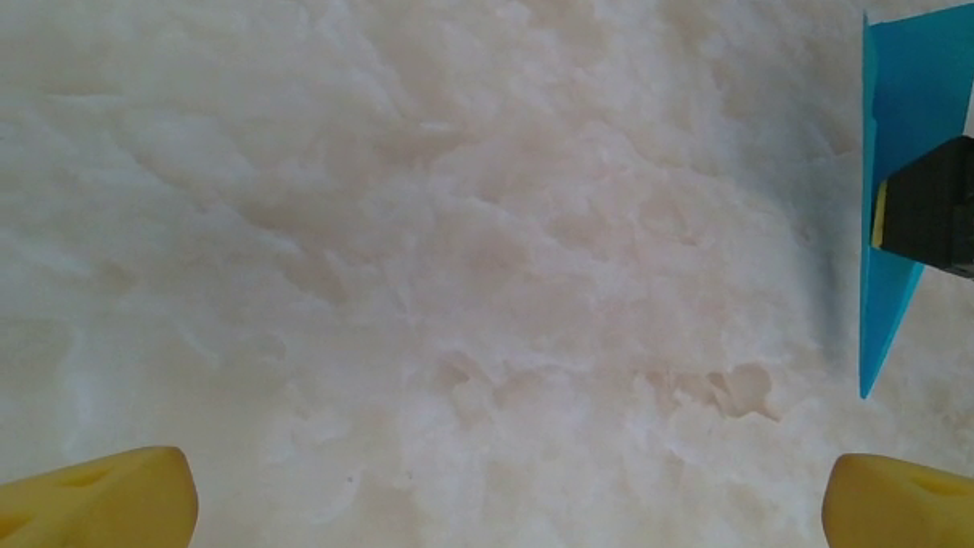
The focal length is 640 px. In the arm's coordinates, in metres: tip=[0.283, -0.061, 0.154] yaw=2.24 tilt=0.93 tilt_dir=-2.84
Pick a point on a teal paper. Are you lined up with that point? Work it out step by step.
Teal paper: at (920, 58)
Where the gripper would land if lowered vertically: (320, 497)
Error right in the image ≈ 0.238 m
Error up in the image ≈ 0.198 m
Image right, in the arm's axes = (cos(yaw), sin(yaw)) = (cos(2.24), sin(2.24)) = (-0.620, 0.784)
Image up, in the arm's axes = (-sin(yaw), cos(yaw)) = (-0.784, -0.620)
Move = error right × image right + error up × image up = 0.238 × (-0.620, 0.784) + 0.198 × (-0.784, -0.620) = (-0.303, 0.064) m
Target = tip + move = (0.283, -0.061) + (-0.303, 0.064) = (-0.020, 0.003) m
Distance to move = √((-0.303)² + 0.064²) = 0.310 m
Lined up (within 0.02 m)? 0.310 ≥ 0.02, so no
